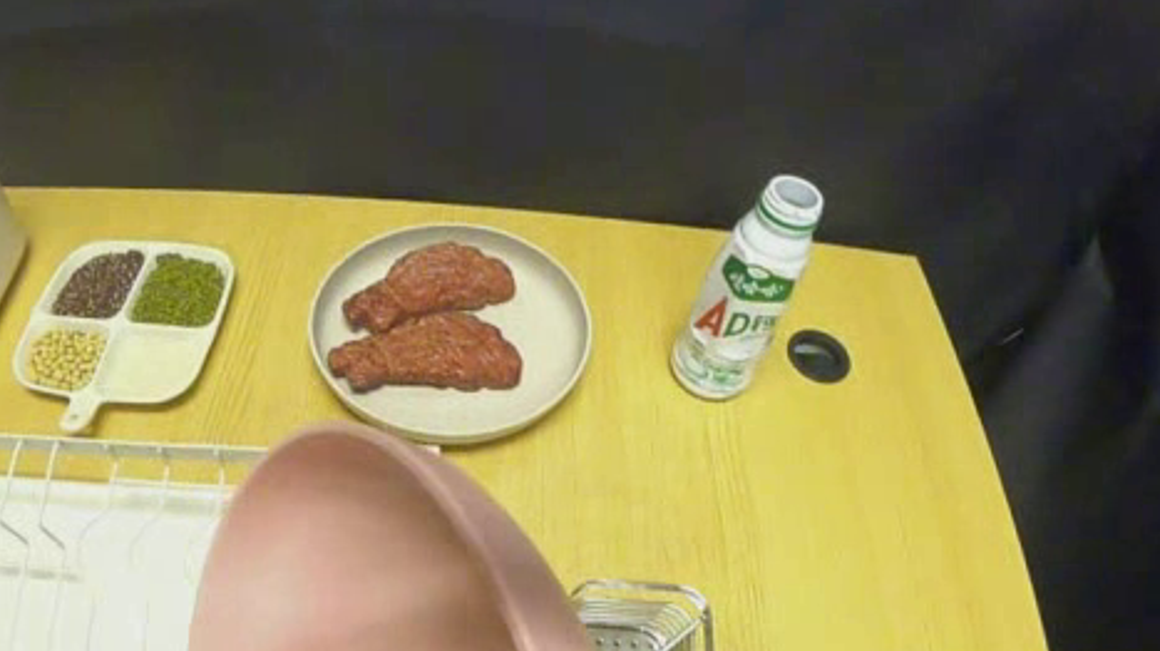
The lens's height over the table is 46.5 cm.
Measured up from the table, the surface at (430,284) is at 2.6 cm.
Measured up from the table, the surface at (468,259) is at 2.8 cm.
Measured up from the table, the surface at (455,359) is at 2.2 cm.
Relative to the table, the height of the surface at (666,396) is 0.0 cm.
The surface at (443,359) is 2.2 cm above the table.
